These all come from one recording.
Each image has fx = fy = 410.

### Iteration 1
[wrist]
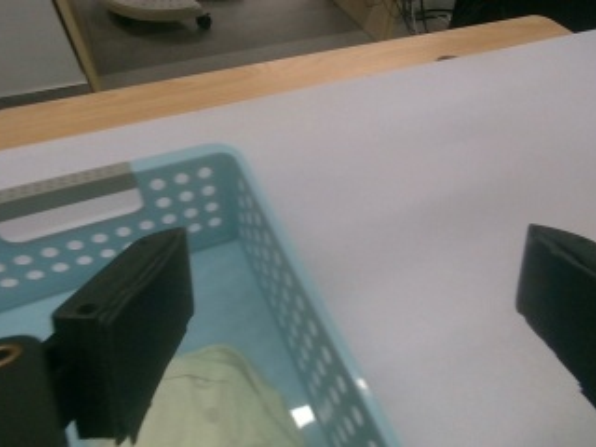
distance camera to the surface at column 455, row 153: 39 centimetres
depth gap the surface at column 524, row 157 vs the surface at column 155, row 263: 31 centimetres
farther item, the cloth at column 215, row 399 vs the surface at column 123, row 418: the cloth at column 215, row 399
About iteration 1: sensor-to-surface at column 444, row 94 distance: 45 centimetres

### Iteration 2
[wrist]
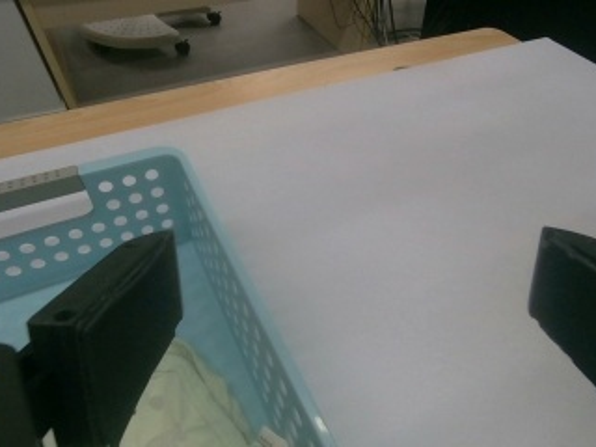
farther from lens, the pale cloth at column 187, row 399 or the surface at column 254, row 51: the surface at column 254, row 51
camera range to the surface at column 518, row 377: 26 centimetres
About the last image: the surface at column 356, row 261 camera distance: 32 centimetres
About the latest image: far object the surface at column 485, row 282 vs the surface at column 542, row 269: the surface at column 485, row 282
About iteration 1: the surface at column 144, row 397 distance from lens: 7 centimetres
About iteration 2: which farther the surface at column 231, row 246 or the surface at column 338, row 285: the surface at column 338, row 285
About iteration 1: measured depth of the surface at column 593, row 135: 42 centimetres
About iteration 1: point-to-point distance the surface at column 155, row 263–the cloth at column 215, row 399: 18 centimetres
